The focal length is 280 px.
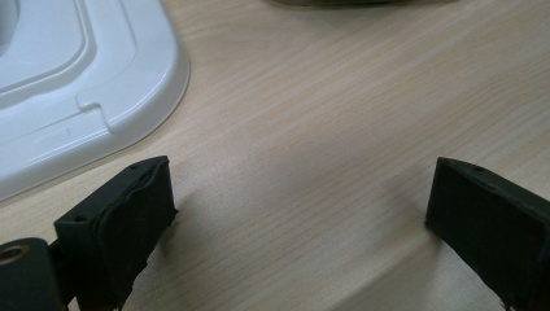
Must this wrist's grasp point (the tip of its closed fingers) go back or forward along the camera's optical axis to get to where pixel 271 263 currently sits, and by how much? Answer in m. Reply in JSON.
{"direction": "back", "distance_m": 0.020}

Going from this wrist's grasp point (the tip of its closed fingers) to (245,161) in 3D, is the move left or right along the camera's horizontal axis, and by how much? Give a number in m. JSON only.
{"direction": "left", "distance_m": 0.021}

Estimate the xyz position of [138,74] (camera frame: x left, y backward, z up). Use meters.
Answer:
(0.055, -0.112, 0.033)

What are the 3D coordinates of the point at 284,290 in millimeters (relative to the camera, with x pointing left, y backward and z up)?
(-3, -90, -43)

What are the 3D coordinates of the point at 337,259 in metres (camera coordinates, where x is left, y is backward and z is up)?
(-0.021, -0.094, -0.035)

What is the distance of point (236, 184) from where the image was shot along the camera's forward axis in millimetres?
105

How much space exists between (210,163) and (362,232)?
61 millimetres

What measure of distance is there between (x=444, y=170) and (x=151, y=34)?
0.412 ft

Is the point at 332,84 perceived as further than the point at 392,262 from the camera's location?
Yes

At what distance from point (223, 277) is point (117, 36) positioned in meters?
0.113

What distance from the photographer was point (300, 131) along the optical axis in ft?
0.379

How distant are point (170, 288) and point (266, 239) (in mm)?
34

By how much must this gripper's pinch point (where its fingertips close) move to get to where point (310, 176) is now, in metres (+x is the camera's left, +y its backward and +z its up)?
(-0.004, 0.007, -0.001)

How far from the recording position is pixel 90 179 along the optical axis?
0.106 meters

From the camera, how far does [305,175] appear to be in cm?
10.7

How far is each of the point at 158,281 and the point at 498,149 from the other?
0.448 feet

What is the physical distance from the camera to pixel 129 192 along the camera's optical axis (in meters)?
0.068

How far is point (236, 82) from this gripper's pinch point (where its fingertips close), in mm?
50

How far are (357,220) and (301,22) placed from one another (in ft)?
0.338

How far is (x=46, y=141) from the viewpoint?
101mm

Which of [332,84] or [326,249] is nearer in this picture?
[326,249]

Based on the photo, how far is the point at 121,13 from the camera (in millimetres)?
132

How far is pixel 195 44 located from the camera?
0.450ft

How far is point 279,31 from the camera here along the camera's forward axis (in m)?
0.141

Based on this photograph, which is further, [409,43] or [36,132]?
[409,43]
